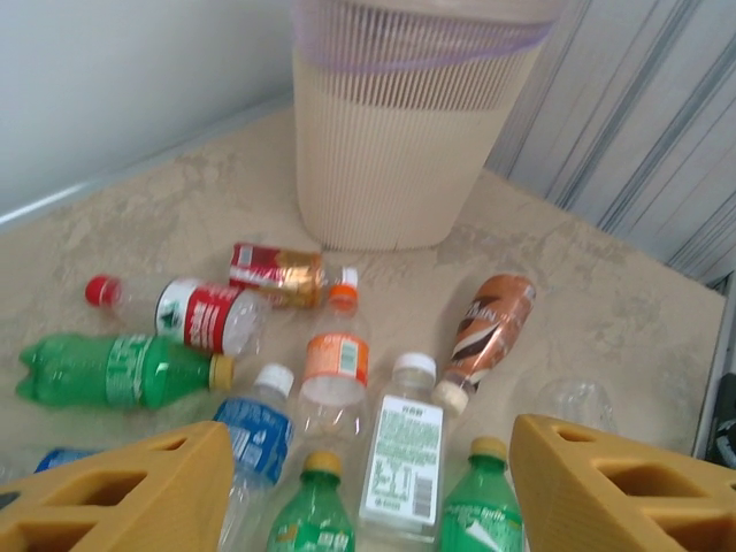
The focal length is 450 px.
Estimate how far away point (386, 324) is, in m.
0.487
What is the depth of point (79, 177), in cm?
57.9
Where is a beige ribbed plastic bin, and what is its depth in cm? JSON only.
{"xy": [407, 85], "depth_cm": 39.4}
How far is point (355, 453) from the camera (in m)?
0.365
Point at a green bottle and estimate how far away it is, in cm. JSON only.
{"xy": [129, 370], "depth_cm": 34.7}
